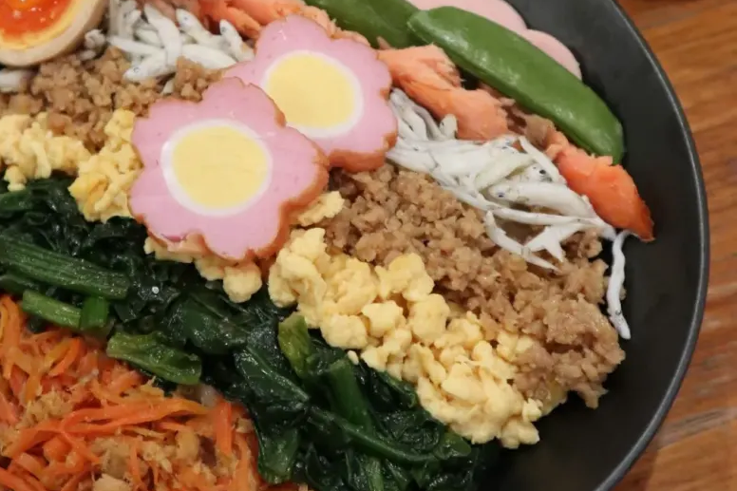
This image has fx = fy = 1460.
Looking at this photo, what's the depth of the snow pea pod seen at <524, 76> (mm)? Leave out the unit. 390
Looking at this photo, what's the depth of the rice bowl dish seen at <260, 246> (mm)? Leave out the unit. 354
Give me the range from the camera to the pink kamaboko flower slice seen at <224, 172>. Report lengths in mm. Leave out the unit. 365
Measure the straight-line distance from the rice bowl dish seen at <260, 246> to the pink kamaboko flower slice seen at <224, 172>. Report lengths in mm. Leave out the unit. 23
Say the depth of point <541, 119>. Report lengths in mm. Leave out the unit. 387
